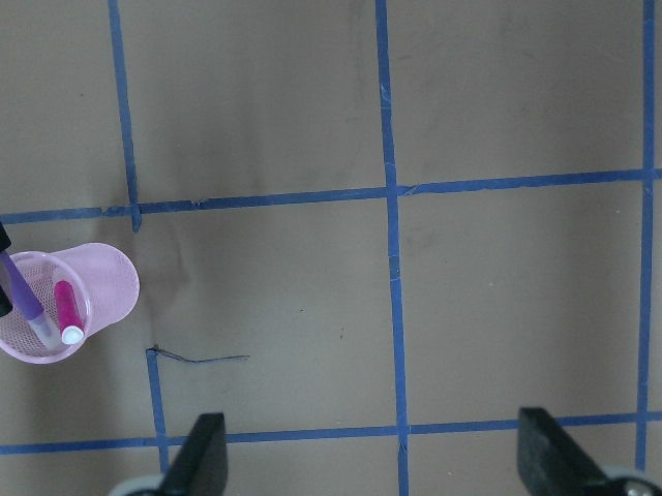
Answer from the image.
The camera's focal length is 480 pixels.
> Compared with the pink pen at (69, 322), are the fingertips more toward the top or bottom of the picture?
The fingertips are nearer the bottom of the picture than the pink pen at (69, 322).
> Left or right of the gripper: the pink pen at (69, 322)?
Easy: left.
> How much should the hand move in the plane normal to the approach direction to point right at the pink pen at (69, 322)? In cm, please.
Go 21.3 cm to the left and 2.2 cm down.
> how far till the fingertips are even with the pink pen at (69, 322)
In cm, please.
20.4 cm from the fingertips.
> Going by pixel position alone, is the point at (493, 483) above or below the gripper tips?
In the image, the point at (493, 483) is below the gripper tips.
